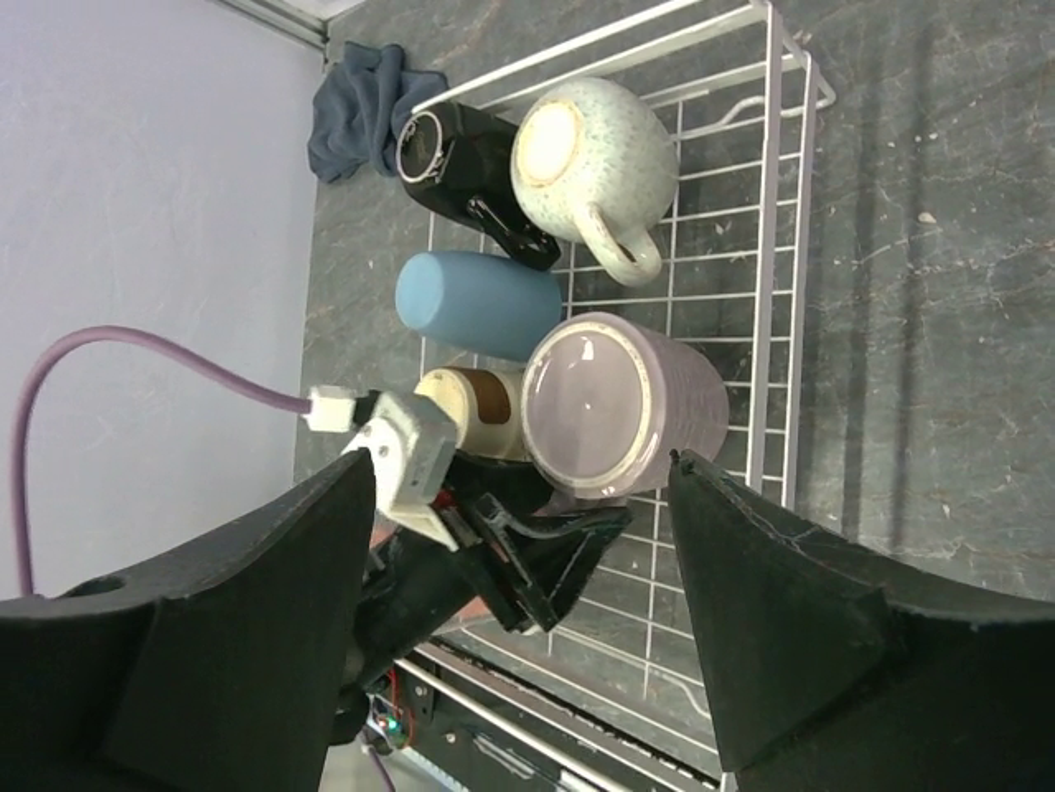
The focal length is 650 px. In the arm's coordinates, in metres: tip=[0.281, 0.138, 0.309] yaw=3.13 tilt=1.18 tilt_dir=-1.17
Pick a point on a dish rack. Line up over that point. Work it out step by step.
Dish rack: at (727, 296)
Going straight down, the gripper lands at: (885, 471)
Offset right in the picture ≈ -0.086 m
Offset up in the picture ≈ 0.117 m
Picture right, in the arm's axes = (cos(yaw), sin(yaw)) = (cos(3.13), sin(3.13)) = (-1.000, 0.012)
Picture up, in the arm's axes = (-sin(yaw), cos(yaw)) = (-0.012, -1.000)
Move = offset right * picture right + offset up * picture up = -0.086 * (-1.000, 0.012) + 0.117 * (-0.012, -1.000) = (0.085, -0.118) m
Goal = tip + move = (0.281, 0.138) + (0.085, -0.118) = (0.366, 0.020) m
Length of the move = sqrt(0.085^2 + (-0.118)^2) = 0.145 m
Lined up before the move (within 0.02 m)? 0.145 >= 0.02, so no
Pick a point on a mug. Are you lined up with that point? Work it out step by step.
Mug: at (595, 157)
Going straight down, the gripper lands at: (885, 471)
Offset right in the picture ≈ -0.103 m
Offset up in the picture ≈ 0.176 m
Picture right, in the arm's axes = (cos(yaw), sin(yaw)) = (cos(3.13), sin(3.13)) = (-1.000, 0.012)
Picture up, in the arm's axes = (-sin(yaw), cos(yaw)) = (-0.012, -1.000)
Move = offset right * picture right + offset up * picture up = -0.103 * (-1.000, 0.012) + 0.176 * (-0.012, -1.000) = (0.101, -0.177) m
Goal = tip + move = (0.281, 0.138) + (0.101, -0.177) = (0.382, -0.039) m
Length of the move = sqrt(0.101^2 + (-0.177)^2) = 0.204 m
Lined up (within 0.02 m)? 0.204 >= 0.02, so no
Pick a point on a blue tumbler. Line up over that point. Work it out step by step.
Blue tumbler: at (482, 304)
Going straight down, the gripper lands at: (885, 471)
Offset right in the picture ≈ -0.206 m
Offset up in the picture ≈ 0.112 m
Picture right, in the arm's axes = (cos(yaw), sin(yaw)) = (cos(3.13), sin(3.13)) = (-1.000, 0.012)
Picture up, in the arm's axes = (-sin(yaw), cos(yaw)) = (-0.012, -1.000)
Move = offset right * picture right + offset up * picture up = -0.206 * (-1.000, 0.012) + 0.112 * (-0.012, -1.000) = (0.205, -0.114) m
Goal = tip + move = (0.281, 0.138) + (0.205, -0.114) = (0.486, 0.024) m
Length of the move = sqrt(0.205^2 + (-0.114)^2) = 0.235 m
Lined up before the move (within 0.02 m)? 0.235 >= 0.02, so no
